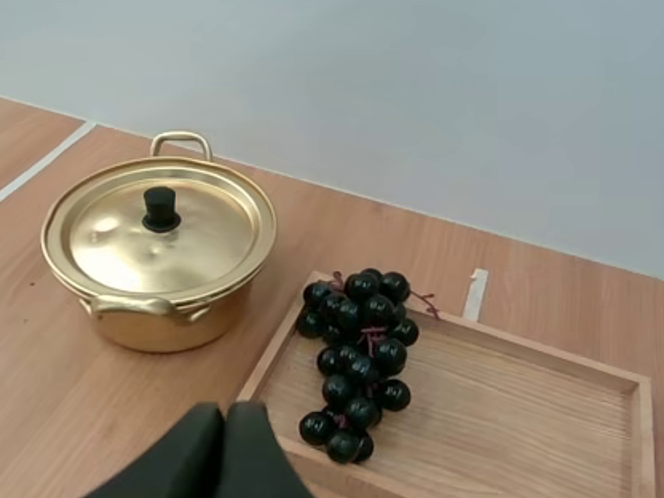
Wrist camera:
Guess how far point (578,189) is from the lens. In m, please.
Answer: Somewhere near 0.549m.
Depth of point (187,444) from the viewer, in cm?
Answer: 9.2cm from the camera.
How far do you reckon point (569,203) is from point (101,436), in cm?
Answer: Best guess: 42.9cm.
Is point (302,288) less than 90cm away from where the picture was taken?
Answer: Yep
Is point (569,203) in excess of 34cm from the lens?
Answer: Yep
